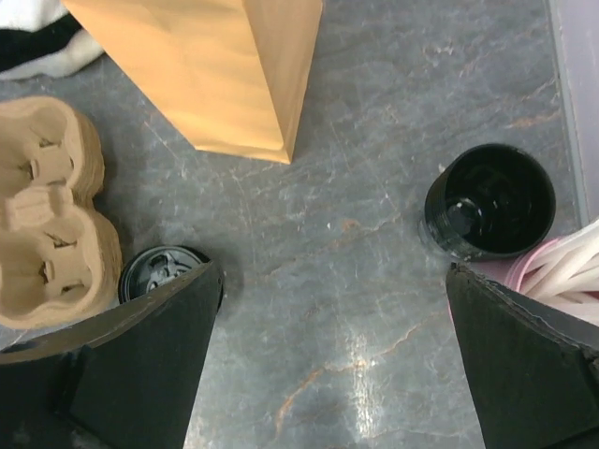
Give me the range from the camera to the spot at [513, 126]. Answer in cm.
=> about 45.1cm
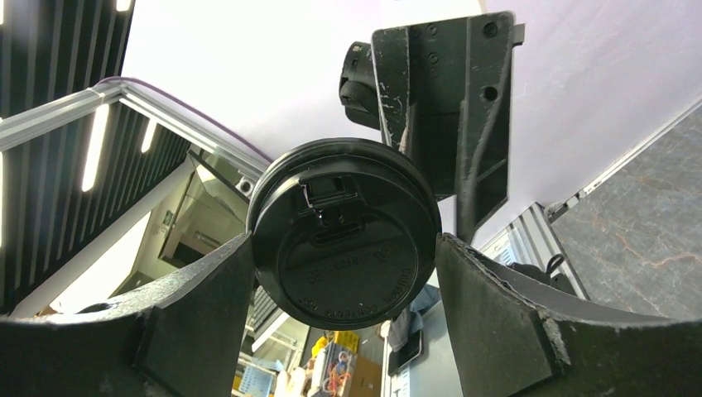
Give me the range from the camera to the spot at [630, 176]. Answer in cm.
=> about 61.5cm
